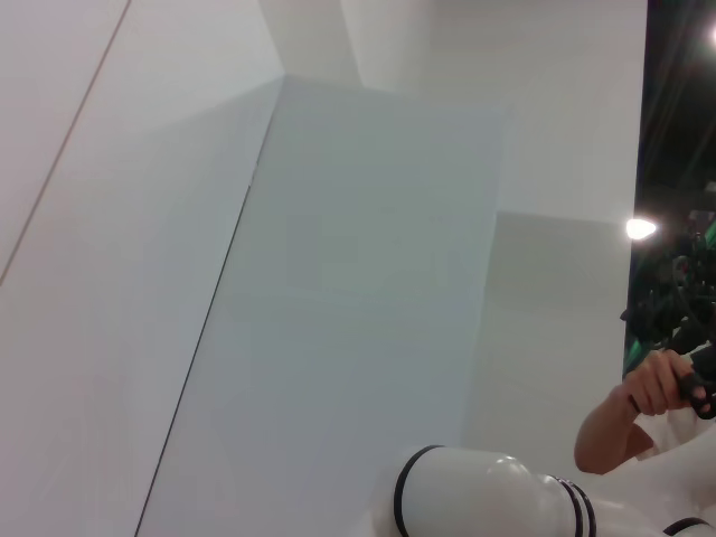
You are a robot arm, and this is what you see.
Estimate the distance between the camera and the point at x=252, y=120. Around 107.3 cm.
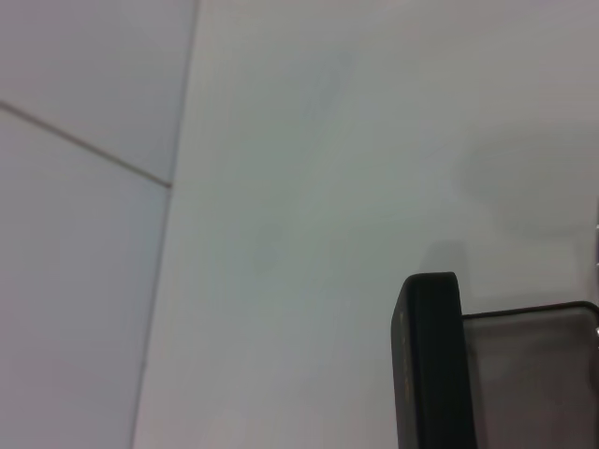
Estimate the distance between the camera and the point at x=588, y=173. Around 24.8 cm.
